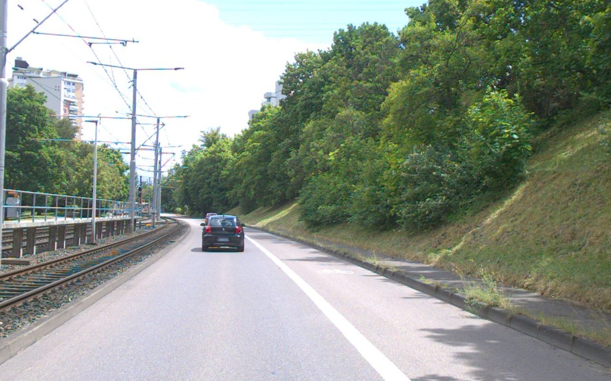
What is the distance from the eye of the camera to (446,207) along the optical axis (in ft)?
83.7

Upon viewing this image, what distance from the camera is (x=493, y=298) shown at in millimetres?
12160

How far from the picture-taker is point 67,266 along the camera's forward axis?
2144 centimetres

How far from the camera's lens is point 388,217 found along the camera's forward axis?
32.4 metres

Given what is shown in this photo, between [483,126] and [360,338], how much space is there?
15.8m

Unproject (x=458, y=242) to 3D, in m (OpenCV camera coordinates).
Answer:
(4.41, 1.44, 22.54)

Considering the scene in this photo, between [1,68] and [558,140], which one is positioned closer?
[1,68]

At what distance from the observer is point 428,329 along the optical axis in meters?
10.6

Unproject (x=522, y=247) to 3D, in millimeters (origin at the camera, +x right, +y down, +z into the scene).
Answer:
(4827, 1214, 17503)

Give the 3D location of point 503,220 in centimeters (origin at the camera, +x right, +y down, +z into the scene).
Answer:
(541, 80, 2151)

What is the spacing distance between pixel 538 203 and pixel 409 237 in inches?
303

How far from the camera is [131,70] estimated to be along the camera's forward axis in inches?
2060

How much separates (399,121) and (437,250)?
8.23 metres

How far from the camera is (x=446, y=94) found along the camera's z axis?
28456mm

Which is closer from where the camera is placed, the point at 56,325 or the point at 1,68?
the point at 56,325

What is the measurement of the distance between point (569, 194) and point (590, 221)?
10.3 ft

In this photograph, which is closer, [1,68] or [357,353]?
[357,353]

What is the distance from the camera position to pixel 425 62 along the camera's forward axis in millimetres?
29325

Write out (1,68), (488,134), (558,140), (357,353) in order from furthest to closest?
1. (558,140)
2. (488,134)
3. (1,68)
4. (357,353)

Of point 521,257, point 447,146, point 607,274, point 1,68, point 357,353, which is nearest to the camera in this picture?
point 357,353

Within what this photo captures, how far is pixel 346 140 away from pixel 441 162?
17389 millimetres

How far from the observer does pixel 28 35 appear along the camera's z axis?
1998 cm

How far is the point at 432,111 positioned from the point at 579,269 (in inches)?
785
